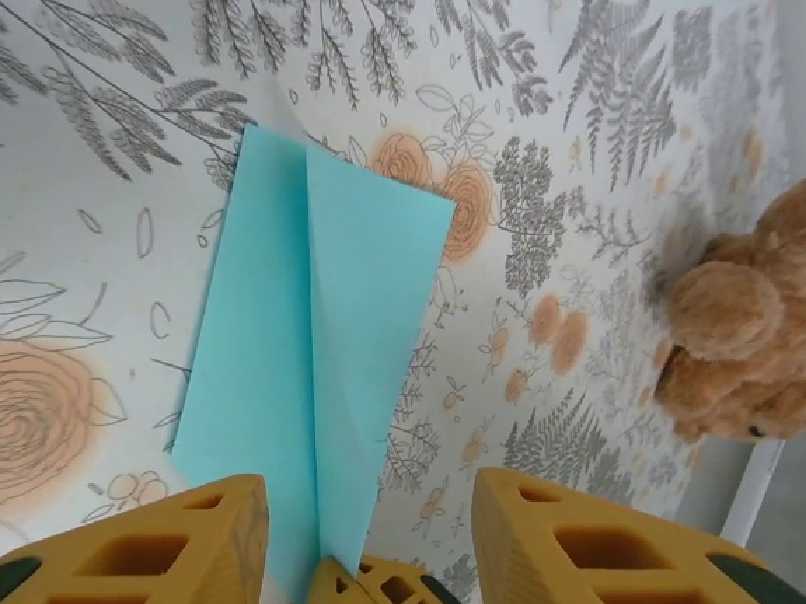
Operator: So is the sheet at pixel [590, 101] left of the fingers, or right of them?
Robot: For the sheet at pixel [590, 101], it's right.
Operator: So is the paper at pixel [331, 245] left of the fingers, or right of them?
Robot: For the paper at pixel [331, 245], it's left.
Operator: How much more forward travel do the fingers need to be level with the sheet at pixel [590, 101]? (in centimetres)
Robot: I'd say 22.4 cm.
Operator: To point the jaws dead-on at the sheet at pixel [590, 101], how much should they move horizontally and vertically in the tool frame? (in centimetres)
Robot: It's 11.3 cm to the right and 4.0 cm up.
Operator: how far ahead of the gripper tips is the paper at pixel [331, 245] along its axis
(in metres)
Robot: 0.101 m ahead.
